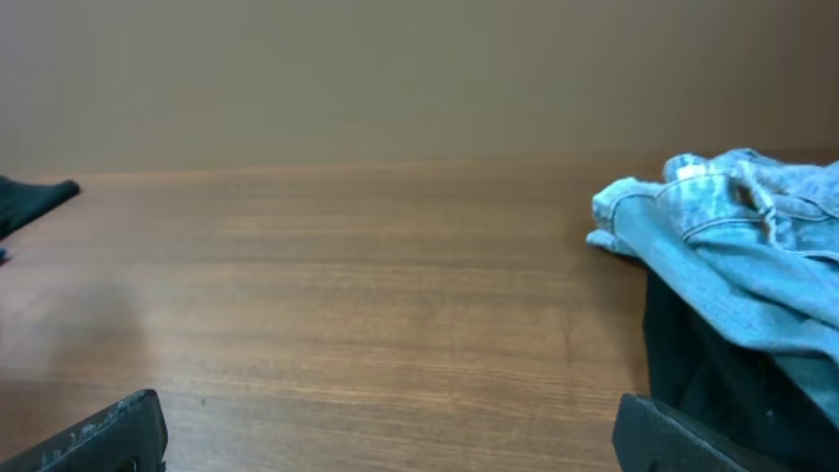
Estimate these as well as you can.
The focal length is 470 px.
Euclidean distance, fingertips → the shorts at (767, 252)?
A: 271 mm B: 148 mm
A: 271 mm
The black garment at (702, 375): how far in front of the fingers, along the direction the hand points?
A: 81 mm B: 24 mm C: 44 mm D: 150 mm
D: 150 mm
Relative to my fingertips, how far to the side is the black garment at (702, 375)?
A: left by 180 mm B: right by 180 mm
B: right by 180 mm
